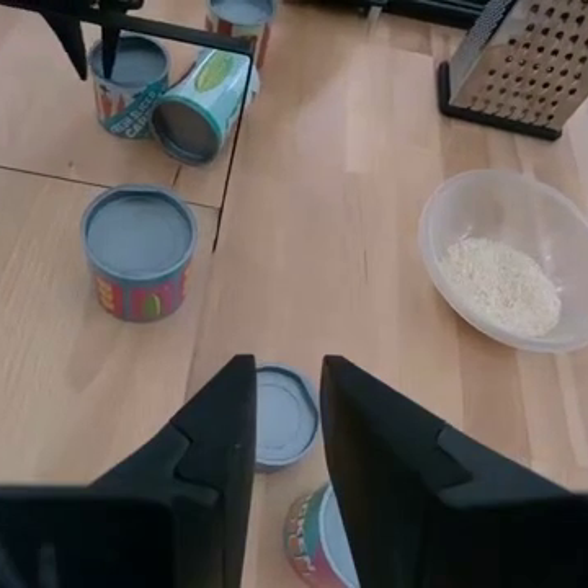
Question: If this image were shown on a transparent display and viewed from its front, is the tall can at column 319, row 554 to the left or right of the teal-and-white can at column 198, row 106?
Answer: right

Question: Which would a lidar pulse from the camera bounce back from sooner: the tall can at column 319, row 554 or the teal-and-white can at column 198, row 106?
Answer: the tall can

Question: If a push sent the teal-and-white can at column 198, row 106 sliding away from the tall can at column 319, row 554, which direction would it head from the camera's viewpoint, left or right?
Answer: left

